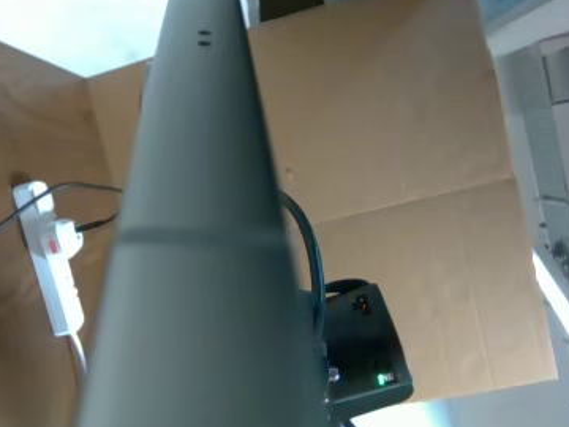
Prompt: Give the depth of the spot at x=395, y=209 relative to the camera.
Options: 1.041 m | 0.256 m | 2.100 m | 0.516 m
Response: 1.041 m

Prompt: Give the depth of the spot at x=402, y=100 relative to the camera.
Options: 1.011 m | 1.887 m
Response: 1.011 m

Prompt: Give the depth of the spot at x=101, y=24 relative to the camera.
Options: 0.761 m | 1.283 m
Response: 0.761 m

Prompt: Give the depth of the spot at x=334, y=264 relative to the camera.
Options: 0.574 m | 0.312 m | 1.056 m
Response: 1.056 m

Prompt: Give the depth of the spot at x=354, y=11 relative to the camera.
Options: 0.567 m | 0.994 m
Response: 0.994 m

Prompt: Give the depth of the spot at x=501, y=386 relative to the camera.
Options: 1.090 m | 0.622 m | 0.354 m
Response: 1.090 m

